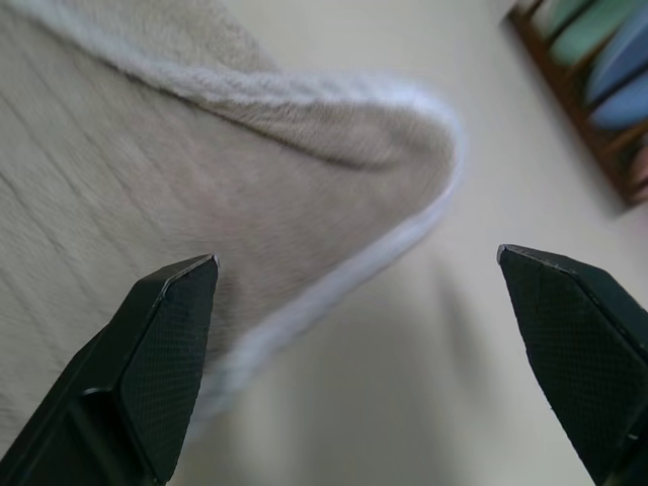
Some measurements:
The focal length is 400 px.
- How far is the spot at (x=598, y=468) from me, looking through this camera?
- The camera is 7 centimetres from the spot at (x=598, y=468).
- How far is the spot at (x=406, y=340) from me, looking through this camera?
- The camera is 14 centimetres from the spot at (x=406, y=340).
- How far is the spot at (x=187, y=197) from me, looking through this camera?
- The camera is 12 centimetres from the spot at (x=187, y=197).
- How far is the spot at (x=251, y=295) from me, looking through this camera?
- The camera is 12 centimetres from the spot at (x=251, y=295).
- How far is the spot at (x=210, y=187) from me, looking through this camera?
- The camera is 13 centimetres from the spot at (x=210, y=187).
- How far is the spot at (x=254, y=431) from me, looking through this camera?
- The camera is 10 centimetres from the spot at (x=254, y=431).
